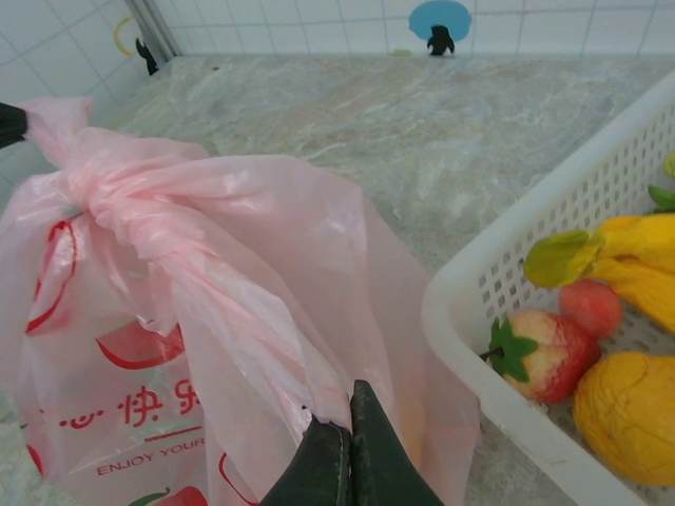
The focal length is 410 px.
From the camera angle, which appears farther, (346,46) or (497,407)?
(346,46)

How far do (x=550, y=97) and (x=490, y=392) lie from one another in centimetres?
40.0

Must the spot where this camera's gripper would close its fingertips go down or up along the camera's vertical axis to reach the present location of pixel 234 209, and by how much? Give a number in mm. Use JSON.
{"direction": "up", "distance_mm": 51}

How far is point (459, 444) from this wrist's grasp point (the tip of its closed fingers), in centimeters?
19.4

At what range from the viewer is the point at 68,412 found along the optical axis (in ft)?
0.567

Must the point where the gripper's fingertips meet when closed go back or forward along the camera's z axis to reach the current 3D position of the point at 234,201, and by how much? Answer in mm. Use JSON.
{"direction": "forward", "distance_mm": 55}

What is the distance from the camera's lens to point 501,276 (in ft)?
0.785

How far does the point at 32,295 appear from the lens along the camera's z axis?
157mm

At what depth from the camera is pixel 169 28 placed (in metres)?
0.819

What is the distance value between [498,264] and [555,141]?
251 millimetres

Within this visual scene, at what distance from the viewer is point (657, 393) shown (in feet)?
0.635

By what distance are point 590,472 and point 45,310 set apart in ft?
0.707

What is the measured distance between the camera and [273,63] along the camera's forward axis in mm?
683

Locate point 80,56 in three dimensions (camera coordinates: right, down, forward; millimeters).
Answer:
(-462, -349, 722)

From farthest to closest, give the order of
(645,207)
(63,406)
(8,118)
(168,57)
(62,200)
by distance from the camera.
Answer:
(168,57), (645,207), (8,118), (63,406), (62,200)

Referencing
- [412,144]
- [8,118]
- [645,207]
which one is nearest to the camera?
[8,118]

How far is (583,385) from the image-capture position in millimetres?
220

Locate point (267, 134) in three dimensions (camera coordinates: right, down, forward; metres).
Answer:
(-0.099, -0.159, 0.551)

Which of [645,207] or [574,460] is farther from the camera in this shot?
[645,207]

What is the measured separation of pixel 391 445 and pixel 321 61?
26.43 inches

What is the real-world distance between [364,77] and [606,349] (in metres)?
0.466

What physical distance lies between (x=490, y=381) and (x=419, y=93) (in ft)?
1.412

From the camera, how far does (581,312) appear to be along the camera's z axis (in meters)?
0.254

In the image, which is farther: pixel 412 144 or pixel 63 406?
pixel 412 144

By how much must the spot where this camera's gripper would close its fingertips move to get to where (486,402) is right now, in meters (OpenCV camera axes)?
(0.062, 0.030, 0.085)

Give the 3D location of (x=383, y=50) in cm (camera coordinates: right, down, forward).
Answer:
(6.6, -32.0, 64.5)

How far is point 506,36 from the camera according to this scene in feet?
1.796
